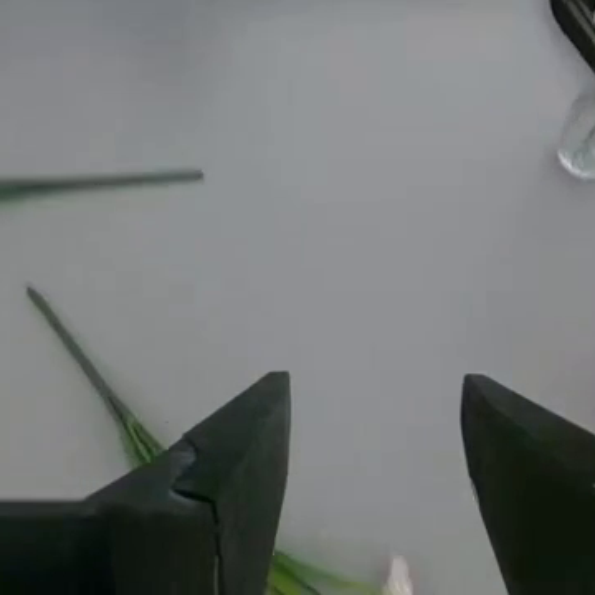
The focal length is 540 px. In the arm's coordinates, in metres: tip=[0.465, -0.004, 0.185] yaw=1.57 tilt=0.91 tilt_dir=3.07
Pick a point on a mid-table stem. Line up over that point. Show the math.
Mid-table stem: at (90, 372)
Going straight down, the gripper lands at: (317, 527)
Offset right in the image ≈ -0.124 m
Offset up in the image ≈ 0.072 m
Image right, in the arm's axes = (cos(yaw), sin(yaw)) = (cos(1.57), sin(1.57)) = (0.001, 1.000)
Image up, in the arm's axes = (-sin(yaw), cos(yaw)) = (-1.000, 0.001)
Move = offset right × image right + offset up × image up = -0.124 × (0.001, 1.000) + 0.072 × (-1.000, 0.001) = (-0.072, -0.124) m
Target = tip + move = (0.465, -0.004) + (-0.072, -0.124) = (0.393, -0.128) m
Distance to move = √((-0.072)² + (-0.124)²) = 0.143 m
Already lined up (within 0.02 m)? 0.143 ≥ 0.02, so no
